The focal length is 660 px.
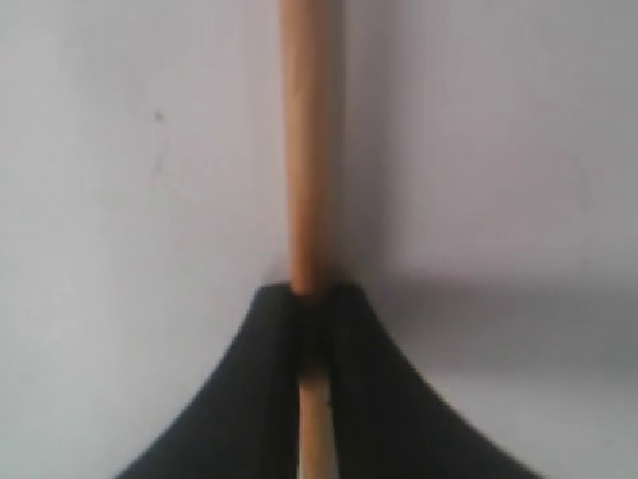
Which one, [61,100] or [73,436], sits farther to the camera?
[73,436]

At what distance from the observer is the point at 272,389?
3.59 inches

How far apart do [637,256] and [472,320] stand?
2.7 centimetres

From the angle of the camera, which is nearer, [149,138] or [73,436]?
[149,138]

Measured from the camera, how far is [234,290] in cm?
11.4

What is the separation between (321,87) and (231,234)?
0.095 ft

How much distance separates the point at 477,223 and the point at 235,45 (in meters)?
0.04

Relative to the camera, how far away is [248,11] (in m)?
0.09

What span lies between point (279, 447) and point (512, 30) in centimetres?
6.0

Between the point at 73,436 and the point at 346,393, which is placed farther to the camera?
the point at 73,436

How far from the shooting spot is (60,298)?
11.8 centimetres

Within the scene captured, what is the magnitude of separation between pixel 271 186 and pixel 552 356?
0.186 feet

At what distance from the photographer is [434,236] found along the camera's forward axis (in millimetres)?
106

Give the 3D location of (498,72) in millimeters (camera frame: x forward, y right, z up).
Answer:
(90, 24, 23)

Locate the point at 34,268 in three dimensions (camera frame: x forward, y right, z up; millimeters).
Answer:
(115, -49, -5)

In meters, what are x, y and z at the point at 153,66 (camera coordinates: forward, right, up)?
(0.093, -0.023, 0.024)

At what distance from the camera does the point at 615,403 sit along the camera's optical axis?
12.2 cm

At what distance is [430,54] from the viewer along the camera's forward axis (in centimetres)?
9.0

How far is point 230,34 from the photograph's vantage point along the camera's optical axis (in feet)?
0.29

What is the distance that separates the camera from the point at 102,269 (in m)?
0.11
